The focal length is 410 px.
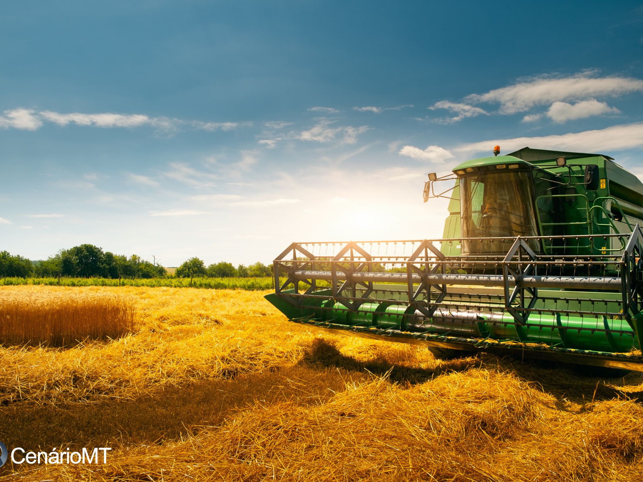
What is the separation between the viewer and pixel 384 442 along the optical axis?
3.21m

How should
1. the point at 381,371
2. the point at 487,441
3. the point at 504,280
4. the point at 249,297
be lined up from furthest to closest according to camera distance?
the point at 249,297, the point at 381,371, the point at 504,280, the point at 487,441

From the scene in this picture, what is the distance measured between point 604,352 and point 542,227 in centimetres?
285

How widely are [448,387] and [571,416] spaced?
1116 mm

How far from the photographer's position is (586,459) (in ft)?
9.81

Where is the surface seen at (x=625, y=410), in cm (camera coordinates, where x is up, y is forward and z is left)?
(-155, 371, -277)

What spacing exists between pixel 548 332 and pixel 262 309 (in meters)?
9.58

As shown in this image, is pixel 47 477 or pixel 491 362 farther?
pixel 491 362

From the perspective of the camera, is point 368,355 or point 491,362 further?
point 368,355

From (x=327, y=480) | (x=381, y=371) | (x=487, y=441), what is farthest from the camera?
(x=381, y=371)

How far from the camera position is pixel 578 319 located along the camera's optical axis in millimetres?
4446

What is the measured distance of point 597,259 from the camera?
6315 mm

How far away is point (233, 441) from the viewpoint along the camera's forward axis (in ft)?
11.0

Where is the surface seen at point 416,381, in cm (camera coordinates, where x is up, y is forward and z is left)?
(-166, 483, -112)

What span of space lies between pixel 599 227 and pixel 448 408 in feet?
14.2

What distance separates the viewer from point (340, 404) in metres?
4.06

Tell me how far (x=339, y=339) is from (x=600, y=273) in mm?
4171

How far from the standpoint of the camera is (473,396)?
400 centimetres

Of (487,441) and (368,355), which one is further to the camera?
(368,355)

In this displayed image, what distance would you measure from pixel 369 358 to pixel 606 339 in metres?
2.97

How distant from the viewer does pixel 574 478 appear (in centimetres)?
279

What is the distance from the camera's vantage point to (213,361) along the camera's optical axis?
581 cm

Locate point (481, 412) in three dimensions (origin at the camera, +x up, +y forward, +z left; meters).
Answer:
(-1.53, 3.64, -1.42)
